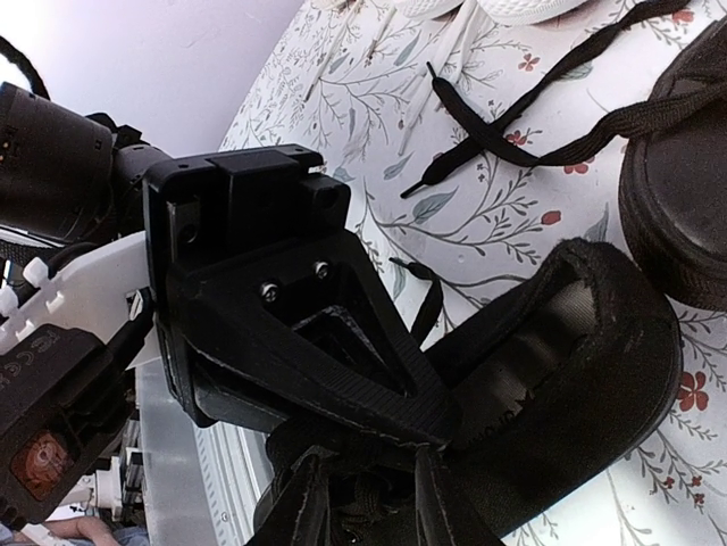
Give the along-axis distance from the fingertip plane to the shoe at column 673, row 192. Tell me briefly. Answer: Approx. 16 millimeters.
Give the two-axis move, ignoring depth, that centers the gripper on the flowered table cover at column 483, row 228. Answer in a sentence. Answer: Correction is 55 millimeters to the right and 30 millimeters up.
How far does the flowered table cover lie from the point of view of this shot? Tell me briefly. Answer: Roughly 178 millimeters.
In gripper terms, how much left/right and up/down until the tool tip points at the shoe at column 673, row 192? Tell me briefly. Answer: Roughly 78 millimeters to the right and 73 millimeters up.
